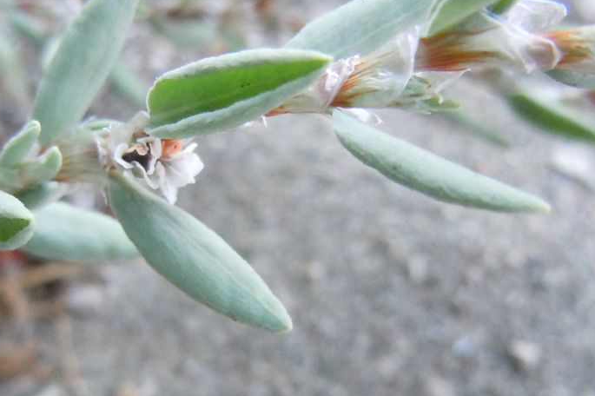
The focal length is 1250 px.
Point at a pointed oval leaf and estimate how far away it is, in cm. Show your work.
Pixel: (430, 170)
Edges: (332, 123), (545, 211)
Size in pixels = √((545 − 332)² + (211 − 123)²) = 230 px
Physical size ≈ 1.6 cm
Depth = focal length × physical size / size in pixels = 1250 × 1.6 / 230 = 8.7 cm
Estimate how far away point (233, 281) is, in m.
0.092
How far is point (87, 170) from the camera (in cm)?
9.6
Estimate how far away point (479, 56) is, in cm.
8.7
